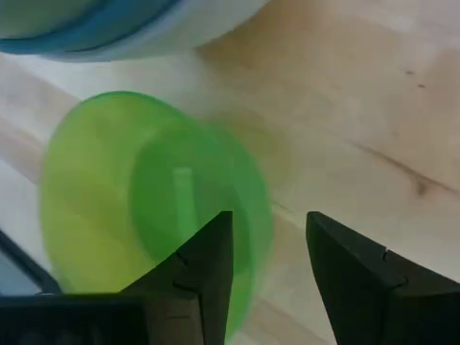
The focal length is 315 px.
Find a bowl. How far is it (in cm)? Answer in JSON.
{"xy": [150, 200], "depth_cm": 18.1}
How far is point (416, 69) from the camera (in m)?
0.116
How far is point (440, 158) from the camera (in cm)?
11.7
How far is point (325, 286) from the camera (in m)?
0.090
